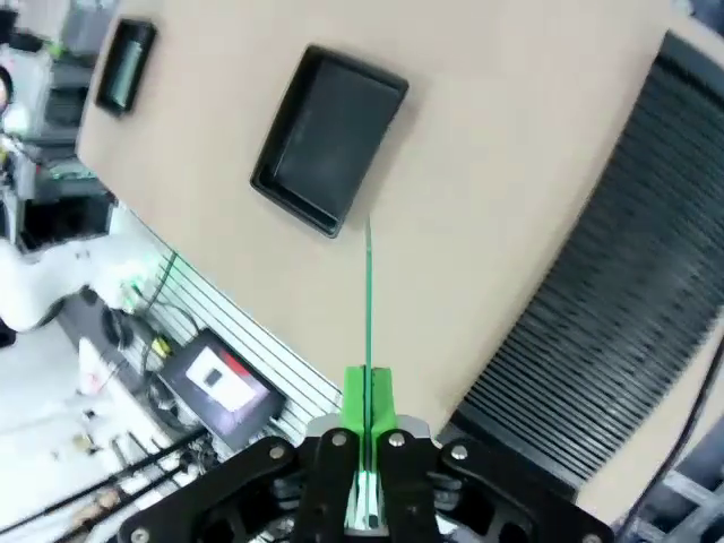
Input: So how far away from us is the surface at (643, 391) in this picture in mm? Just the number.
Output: 324
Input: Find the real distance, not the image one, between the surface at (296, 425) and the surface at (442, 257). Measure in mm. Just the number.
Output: 505
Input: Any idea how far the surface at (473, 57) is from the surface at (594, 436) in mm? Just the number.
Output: 414
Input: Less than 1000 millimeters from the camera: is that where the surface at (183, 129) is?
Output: yes
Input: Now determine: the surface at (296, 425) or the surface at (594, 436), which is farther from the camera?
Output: surface at (296, 425)
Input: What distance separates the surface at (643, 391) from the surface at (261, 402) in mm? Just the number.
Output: 643
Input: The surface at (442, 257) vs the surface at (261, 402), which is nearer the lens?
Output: surface at (442, 257)
